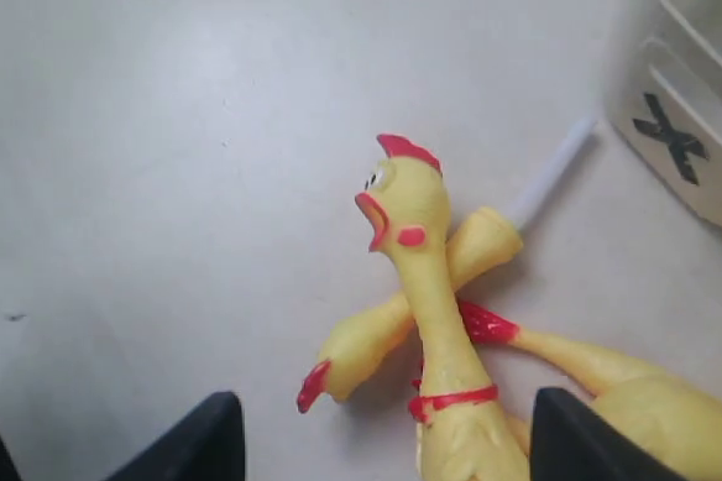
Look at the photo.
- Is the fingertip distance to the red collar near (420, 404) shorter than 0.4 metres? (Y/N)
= Y
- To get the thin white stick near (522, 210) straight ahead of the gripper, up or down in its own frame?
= down
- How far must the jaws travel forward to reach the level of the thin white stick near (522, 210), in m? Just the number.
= 0.293
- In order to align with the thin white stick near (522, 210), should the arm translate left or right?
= right
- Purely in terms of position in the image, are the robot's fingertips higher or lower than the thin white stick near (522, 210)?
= lower
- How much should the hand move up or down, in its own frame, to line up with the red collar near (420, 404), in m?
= 0.111 down
